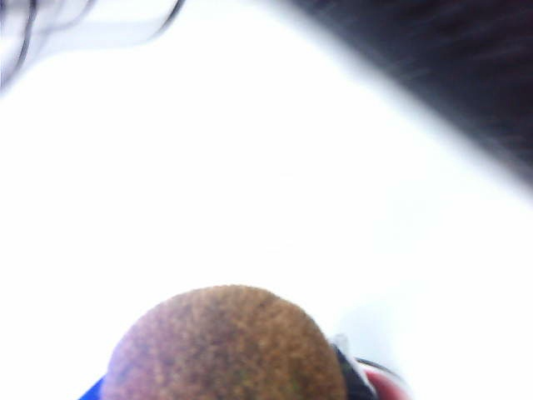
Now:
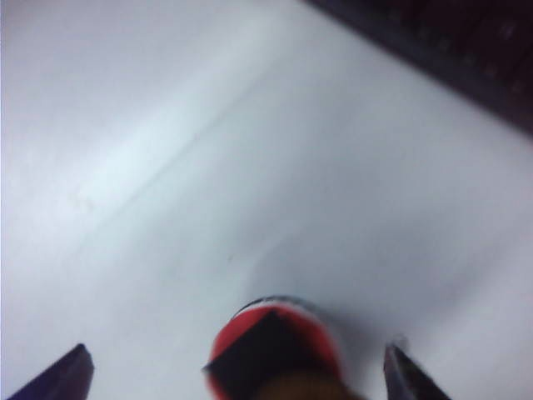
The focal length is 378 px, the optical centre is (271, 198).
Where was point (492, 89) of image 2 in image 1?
out of view
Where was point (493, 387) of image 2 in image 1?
out of view
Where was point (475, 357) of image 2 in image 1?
out of view
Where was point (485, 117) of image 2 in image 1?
out of view
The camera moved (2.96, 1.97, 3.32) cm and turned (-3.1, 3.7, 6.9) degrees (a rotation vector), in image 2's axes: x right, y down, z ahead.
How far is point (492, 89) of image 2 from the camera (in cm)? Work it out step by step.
In image 1: out of view, so can't triangulate
Estimated depth ≈ 16.9 cm
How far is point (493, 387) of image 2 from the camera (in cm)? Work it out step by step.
In image 1: out of view, so can't triangulate
Estimated depth ≈ 17.5 cm
